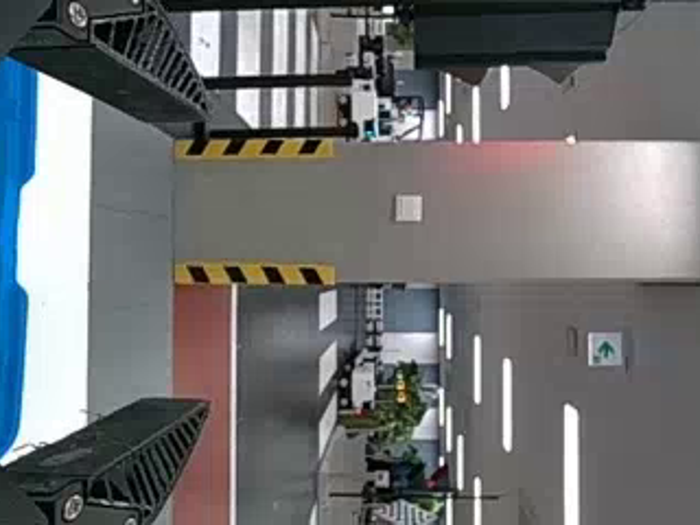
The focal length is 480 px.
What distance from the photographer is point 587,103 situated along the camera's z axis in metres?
3.735

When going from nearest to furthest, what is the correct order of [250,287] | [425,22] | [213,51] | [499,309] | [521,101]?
[425,22] < [213,51] < [250,287] < [521,101] < [499,309]

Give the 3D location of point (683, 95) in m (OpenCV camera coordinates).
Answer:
(1.838, -0.925, 2.451)

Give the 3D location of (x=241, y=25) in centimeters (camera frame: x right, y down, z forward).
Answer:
(-76.7, -169.9, 342.5)

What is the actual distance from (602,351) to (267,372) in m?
2.731

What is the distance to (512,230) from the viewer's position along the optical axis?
2237 mm

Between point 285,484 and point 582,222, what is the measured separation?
3.998m

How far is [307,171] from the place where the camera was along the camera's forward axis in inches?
92.96

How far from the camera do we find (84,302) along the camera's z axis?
1.770ft

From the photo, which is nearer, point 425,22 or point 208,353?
point 425,22

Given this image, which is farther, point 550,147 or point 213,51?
point 213,51

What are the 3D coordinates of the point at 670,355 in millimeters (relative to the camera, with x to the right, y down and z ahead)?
(1844, 537, 2576)

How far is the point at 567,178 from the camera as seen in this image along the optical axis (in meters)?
2.223

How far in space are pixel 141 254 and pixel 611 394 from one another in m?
3.229

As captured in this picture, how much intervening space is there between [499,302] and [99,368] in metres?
6.154

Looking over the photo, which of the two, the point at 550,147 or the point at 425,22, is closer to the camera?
the point at 425,22

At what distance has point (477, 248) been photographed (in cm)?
225.2

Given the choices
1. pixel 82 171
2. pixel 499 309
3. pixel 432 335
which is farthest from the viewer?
pixel 432 335

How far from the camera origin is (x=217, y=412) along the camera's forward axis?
308.7 centimetres

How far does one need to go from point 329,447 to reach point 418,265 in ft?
20.712

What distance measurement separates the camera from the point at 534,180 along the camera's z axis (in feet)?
7.350

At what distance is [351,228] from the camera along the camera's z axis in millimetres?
2324

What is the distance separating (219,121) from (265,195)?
914 mm
